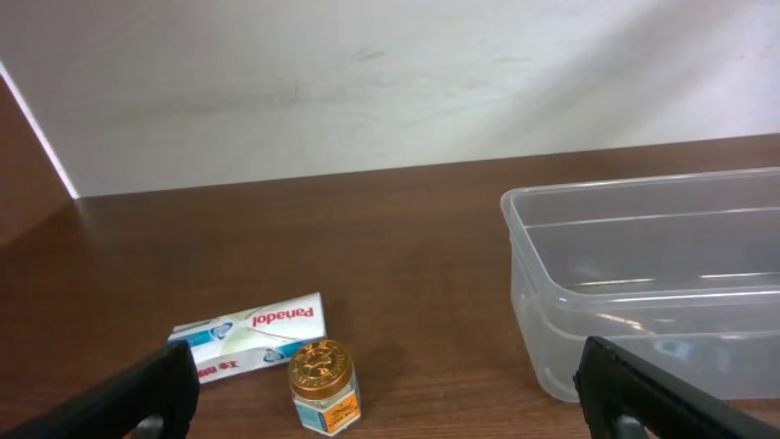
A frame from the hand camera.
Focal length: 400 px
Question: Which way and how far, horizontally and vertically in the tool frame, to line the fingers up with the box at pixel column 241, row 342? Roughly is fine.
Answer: Left by 11 centimetres, then down by 14 centimetres

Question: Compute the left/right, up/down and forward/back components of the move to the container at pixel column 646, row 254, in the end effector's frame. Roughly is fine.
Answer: Right by 21 centimetres, then down by 10 centimetres, then forward by 21 centimetres

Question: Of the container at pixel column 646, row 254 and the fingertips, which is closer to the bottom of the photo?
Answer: The fingertips

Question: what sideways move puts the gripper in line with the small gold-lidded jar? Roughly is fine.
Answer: Left by 4 centimetres

